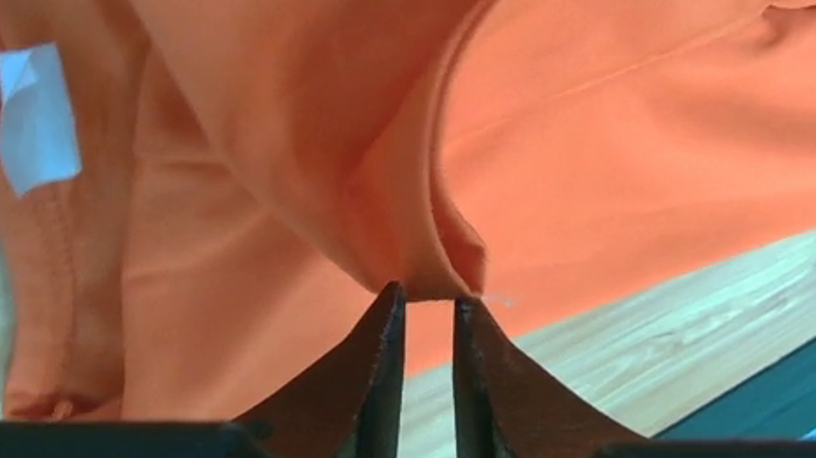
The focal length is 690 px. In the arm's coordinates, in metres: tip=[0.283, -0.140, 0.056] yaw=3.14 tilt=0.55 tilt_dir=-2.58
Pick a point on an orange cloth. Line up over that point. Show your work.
Orange cloth: at (594, 25)
Spot straight below the gripper: (427, 307)
Offset right in the picture ≈ 0.060 m
Offset up in the picture ≈ 0.046 m
Picture right, in the arm's axes = (cos(yaw), sin(yaw)) = (cos(3.14), sin(3.14)) = (-1.000, 0.002)
Picture up, in the arm's axes = (-sin(yaw), cos(yaw)) = (-0.002, -1.000)
Move = offset right × picture right + offset up × picture up = 0.060 × (-1.000, 0.002) + 0.046 × (-0.002, -1.000) = (-0.060, -0.046) m
Target = tip + move = (0.283, -0.140) + (-0.060, -0.046) = (0.223, -0.186) m
Length of the move = √((-0.060)² + (-0.046)²) = 0.076 m
Lined up already (within 0.02 m)? 0.076 ≥ 0.02, so no
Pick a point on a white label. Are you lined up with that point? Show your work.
White label: at (37, 143)
Spot straight below the gripper: (427, 307)
Offset right in the picture ≈ -0.065 m
Offset up in the picture ≈ 0.042 m
Picture right, in the arm's axes = (cos(yaw), sin(yaw)) = (cos(3.14), sin(3.14)) = (-1.000, 0.002)
Picture up, in the arm's axes = (-sin(yaw), cos(yaw)) = (-0.002, -1.000)
Move = offset right × picture right + offset up × picture up = -0.065 × (-1.000, 0.002) + 0.042 × (-0.002, -1.000) = (0.065, -0.042) m
Target = tip + move = (0.283, -0.140) + (0.065, -0.042) = (0.348, -0.182) m
Length of the move = √(0.065² + (-0.042)²) = 0.077 m
Lined up (within 0.02 m)? 0.077 ≥ 0.02, so no
